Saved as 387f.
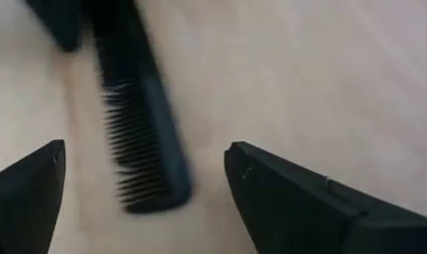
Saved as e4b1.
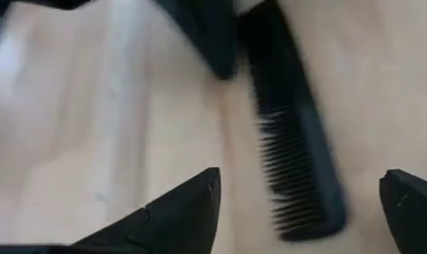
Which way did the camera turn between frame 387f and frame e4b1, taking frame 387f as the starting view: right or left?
left
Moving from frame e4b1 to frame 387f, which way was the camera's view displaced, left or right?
right
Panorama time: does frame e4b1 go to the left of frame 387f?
yes
